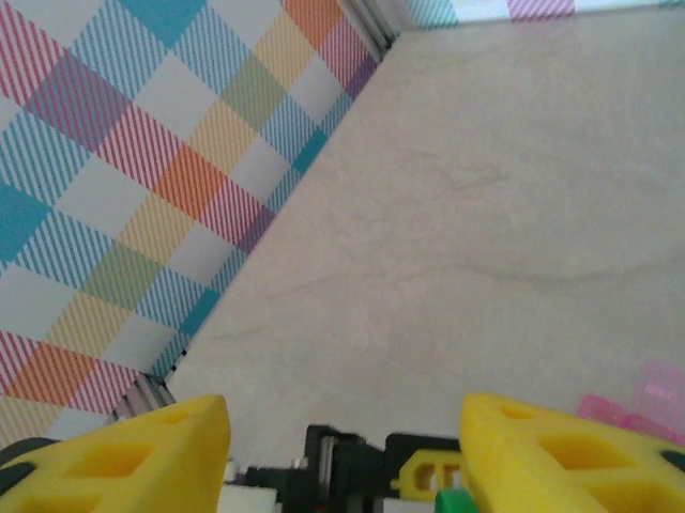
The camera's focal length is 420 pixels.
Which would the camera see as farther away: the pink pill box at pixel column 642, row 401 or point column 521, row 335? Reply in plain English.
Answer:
Looks like point column 521, row 335.
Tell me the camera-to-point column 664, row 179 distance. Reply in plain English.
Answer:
The camera is 372 mm from point column 664, row 179.
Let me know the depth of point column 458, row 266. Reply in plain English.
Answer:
The camera is 451 mm from point column 458, row 266.
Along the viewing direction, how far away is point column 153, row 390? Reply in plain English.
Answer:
Roughly 663 mm.
